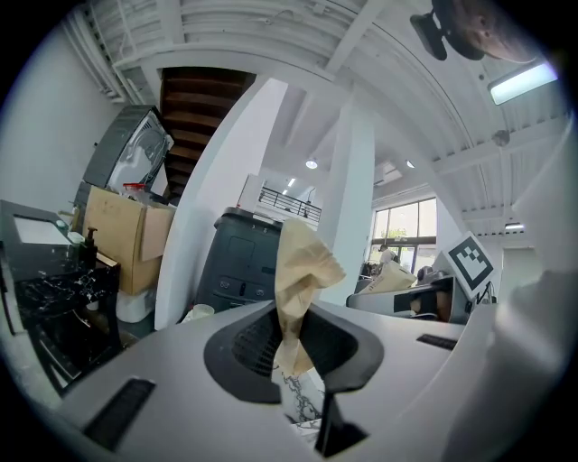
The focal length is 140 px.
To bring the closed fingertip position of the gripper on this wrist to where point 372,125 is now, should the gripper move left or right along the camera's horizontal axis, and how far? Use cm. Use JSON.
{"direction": "right", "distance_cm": 68.3}

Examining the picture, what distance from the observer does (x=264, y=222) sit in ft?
2.719

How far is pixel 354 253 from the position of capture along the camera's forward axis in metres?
0.670

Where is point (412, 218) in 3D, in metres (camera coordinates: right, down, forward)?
(5.878, -0.590, 5.083)

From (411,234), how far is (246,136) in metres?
7.258

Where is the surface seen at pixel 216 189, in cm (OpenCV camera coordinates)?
(-54.7, -32.0, 95.8)

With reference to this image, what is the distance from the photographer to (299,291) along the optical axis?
0.269ft

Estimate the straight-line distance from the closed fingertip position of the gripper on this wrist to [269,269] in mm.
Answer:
792

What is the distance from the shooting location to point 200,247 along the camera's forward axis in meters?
0.982

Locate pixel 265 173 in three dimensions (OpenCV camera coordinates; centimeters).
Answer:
(-95.5, -258.3, 578.4)

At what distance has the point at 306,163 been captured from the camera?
565.0 centimetres

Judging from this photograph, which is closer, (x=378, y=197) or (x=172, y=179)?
(x=172, y=179)

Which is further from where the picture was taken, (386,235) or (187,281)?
(386,235)

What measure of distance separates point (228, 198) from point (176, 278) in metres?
1.018

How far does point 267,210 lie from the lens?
6221 millimetres

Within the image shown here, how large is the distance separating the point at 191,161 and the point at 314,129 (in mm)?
4371

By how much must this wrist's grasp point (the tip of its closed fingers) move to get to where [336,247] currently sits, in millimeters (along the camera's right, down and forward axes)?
(231, 27, 531)

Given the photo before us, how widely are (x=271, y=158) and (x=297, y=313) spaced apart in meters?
6.274

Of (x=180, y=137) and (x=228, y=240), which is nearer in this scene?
(x=228, y=240)

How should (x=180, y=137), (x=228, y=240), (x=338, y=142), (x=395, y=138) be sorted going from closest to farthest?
(x=228, y=240)
(x=338, y=142)
(x=180, y=137)
(x=395, y=138)

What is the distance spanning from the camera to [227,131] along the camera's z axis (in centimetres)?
75.9

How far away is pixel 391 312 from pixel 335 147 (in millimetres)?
1193

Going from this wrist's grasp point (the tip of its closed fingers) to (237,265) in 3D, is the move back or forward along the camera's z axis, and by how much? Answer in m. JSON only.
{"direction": "forward", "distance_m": 0.693}

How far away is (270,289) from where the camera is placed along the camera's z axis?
861 mm

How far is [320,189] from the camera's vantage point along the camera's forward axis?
6.216 m

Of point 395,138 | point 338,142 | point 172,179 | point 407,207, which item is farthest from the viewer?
point 407,207

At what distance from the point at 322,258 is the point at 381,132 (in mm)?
5566
